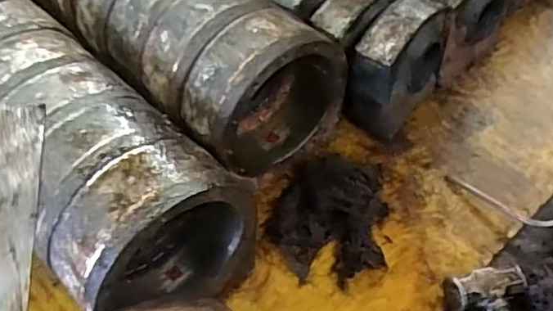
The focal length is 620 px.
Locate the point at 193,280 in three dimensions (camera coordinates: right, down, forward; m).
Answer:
(-0.107, 0.161, 0.795)

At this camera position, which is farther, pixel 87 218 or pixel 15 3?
pixel 15 3

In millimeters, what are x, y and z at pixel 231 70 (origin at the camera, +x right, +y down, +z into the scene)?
(-55, -104, 758)

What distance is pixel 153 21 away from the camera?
83.1 cm

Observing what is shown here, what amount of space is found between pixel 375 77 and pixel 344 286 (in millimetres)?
289

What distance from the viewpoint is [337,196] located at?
86.5 centimetres

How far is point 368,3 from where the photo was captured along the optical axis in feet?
2.898

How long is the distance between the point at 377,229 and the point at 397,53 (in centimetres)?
24.6

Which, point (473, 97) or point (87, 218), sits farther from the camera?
point (473, 97)

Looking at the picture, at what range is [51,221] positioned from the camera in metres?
0.673

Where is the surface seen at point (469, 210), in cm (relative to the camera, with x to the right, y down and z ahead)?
(27.7, 7.9, 88.3)

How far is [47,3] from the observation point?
995 mm

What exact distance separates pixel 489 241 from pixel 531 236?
60mm

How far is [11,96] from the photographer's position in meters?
0.736

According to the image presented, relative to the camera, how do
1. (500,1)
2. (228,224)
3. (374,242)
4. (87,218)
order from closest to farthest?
(87,218) < (228,224) < (374,242) < (500,1)

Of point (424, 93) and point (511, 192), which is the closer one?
point (511, 192)

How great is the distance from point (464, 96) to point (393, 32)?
0.238 m

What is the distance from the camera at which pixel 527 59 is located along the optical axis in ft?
3.497

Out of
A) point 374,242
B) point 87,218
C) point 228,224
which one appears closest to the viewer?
point 87,218

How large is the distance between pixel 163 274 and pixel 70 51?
0.312 metres

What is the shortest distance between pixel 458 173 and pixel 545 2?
16.91 inches

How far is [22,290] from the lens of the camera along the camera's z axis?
29.0 centimetres

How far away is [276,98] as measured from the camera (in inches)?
36.71
